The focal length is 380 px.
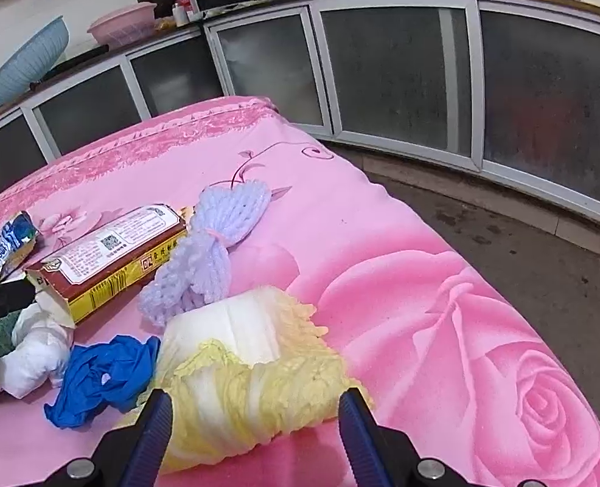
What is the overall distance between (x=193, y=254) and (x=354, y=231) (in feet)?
0.386

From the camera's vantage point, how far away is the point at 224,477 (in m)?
0.132

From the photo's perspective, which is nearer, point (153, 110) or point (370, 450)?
point (370, 450)

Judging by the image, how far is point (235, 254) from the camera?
275 millimetres

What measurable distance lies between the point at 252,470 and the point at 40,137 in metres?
1.564

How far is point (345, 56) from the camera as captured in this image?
1.235 m

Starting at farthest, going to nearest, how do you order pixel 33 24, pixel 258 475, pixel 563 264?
pixel 33 24, pixel 563 264, pixel 258 475

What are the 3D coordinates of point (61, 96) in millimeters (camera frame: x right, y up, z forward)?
(-934, 647, 1220)

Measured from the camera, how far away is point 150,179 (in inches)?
16.94

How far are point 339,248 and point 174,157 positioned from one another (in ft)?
1.039

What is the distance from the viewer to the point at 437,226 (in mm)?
1153

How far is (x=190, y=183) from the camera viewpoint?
1.286ft

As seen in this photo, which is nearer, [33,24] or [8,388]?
[8,388]

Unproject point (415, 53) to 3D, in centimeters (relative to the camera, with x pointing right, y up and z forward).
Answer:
(37.8, 61.7, 105.1)

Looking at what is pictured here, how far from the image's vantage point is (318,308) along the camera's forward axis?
0.701 ft

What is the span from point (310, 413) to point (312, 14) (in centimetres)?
139.6

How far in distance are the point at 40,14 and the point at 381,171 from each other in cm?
195.0

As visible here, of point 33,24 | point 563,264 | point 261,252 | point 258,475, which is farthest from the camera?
point 33,24

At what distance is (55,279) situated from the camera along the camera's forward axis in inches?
7.66

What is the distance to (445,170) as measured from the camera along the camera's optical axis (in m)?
1.237

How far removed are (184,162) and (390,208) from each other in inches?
10.92

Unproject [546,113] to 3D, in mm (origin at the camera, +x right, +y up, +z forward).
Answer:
(717, 403, 868)

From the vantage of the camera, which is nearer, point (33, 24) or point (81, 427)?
point (81, 427)
